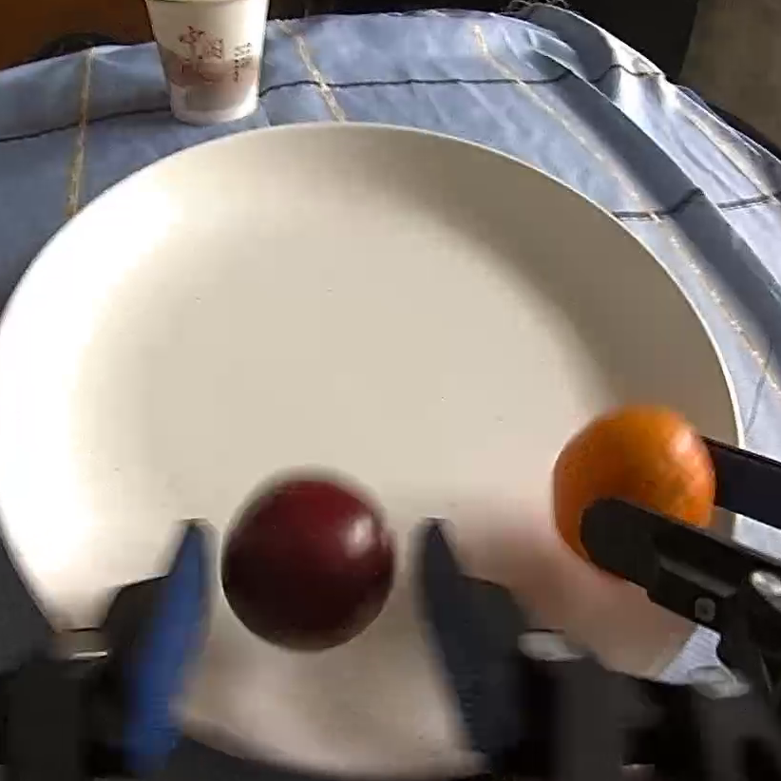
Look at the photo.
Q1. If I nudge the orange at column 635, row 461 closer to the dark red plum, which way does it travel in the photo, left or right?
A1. left

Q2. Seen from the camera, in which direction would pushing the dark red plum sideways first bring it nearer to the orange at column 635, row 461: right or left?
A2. right

